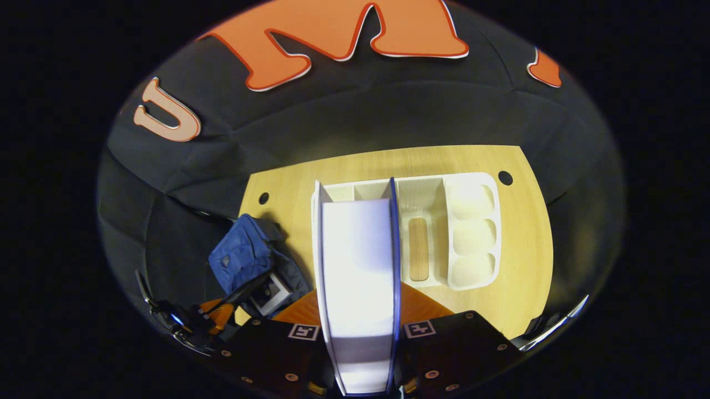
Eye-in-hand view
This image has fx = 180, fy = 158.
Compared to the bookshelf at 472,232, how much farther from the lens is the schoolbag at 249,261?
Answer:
171 millimeters.
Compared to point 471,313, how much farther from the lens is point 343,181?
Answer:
512 millimeters.
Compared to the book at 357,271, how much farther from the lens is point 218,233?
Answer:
707 millimeters.
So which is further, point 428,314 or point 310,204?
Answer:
Point 310,204.
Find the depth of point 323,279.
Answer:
79 millimeters.
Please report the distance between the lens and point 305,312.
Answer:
83 millimeters.
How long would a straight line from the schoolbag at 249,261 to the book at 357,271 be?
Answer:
492 millimeters.
